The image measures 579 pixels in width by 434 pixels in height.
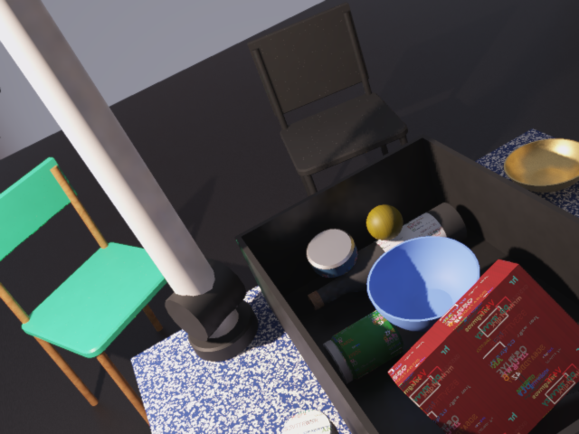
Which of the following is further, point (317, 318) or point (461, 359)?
point (317, 318)

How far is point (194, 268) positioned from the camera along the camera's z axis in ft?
3.238

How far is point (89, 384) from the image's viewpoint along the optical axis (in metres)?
2.344

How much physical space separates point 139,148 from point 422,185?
3217mm

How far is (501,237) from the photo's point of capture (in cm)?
101.1

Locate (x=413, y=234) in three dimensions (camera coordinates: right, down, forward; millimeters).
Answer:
(217, 31, 1038)

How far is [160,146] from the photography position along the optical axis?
3.989 meters

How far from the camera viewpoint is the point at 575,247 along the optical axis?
82.8 centimetres

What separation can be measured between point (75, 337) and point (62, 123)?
1.155 metres

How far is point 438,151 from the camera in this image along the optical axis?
42.00 inches

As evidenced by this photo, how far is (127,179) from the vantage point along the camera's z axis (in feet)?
2.938

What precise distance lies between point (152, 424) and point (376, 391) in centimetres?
38.2

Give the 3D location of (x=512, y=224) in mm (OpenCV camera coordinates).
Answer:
(358, 12, 956)

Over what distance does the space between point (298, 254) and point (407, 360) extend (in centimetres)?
39.8

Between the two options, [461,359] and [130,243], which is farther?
[130,243]

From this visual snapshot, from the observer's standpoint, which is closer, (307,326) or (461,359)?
(461,359)

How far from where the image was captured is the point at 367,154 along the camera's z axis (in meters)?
3.027
